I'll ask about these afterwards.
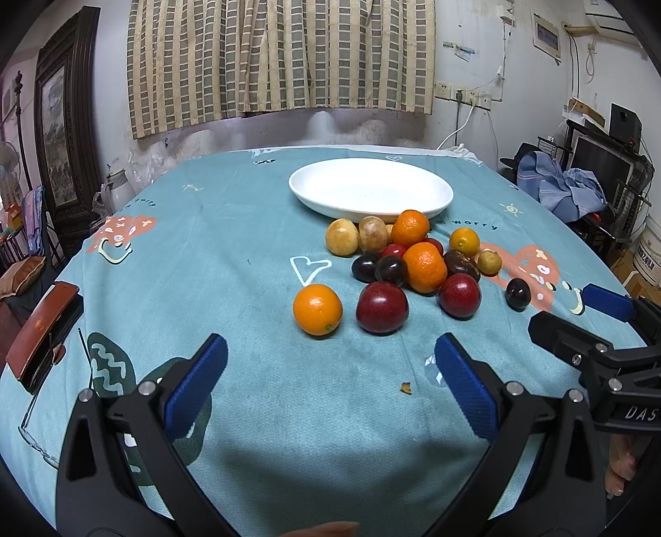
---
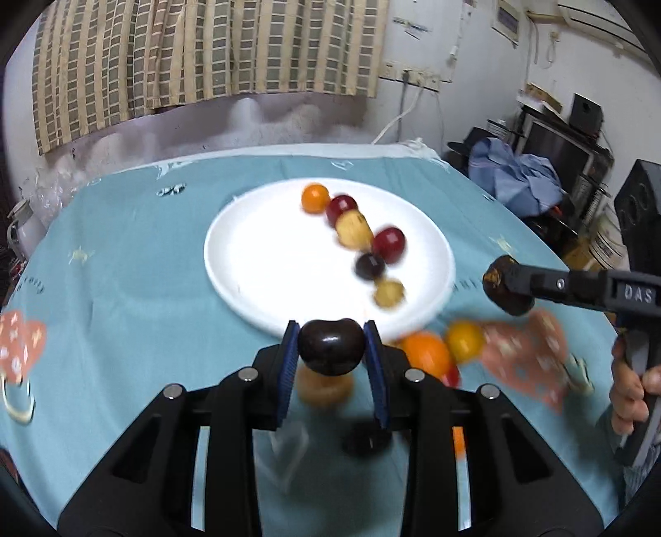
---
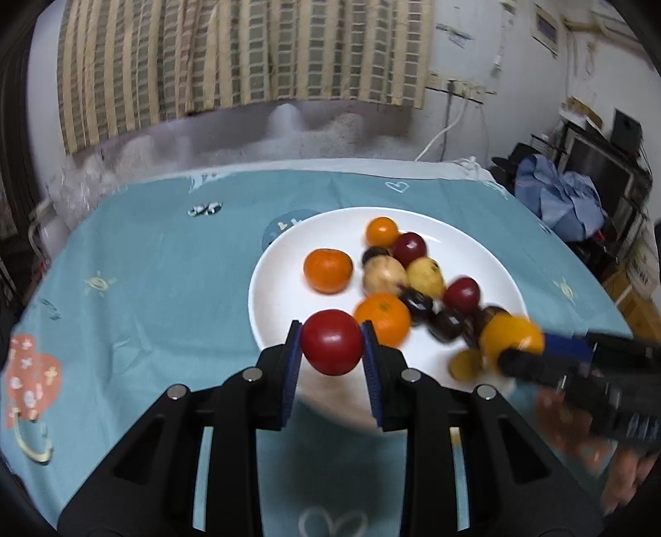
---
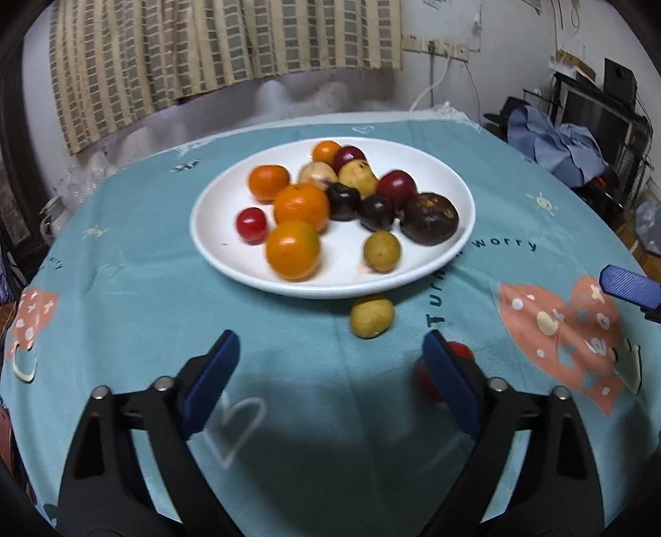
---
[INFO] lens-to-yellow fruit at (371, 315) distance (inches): 6
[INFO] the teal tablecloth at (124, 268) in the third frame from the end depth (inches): 9
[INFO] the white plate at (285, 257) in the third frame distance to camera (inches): 10
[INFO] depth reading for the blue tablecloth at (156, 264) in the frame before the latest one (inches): 10
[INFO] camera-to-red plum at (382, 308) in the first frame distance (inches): 7
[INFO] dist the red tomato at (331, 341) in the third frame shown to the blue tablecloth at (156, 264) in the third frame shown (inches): 10
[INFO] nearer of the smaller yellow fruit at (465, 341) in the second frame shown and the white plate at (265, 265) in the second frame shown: smaller yellow fruit
